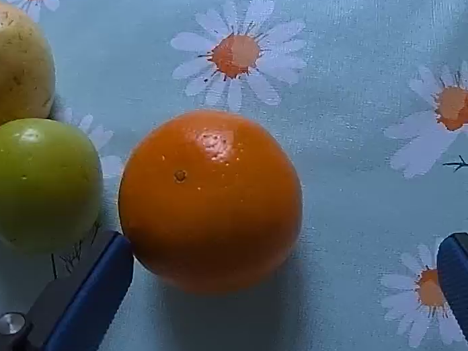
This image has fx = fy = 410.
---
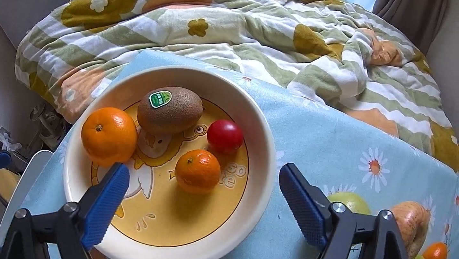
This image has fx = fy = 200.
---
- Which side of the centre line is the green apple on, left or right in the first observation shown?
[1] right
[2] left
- 2
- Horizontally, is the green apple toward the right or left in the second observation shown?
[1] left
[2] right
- 2
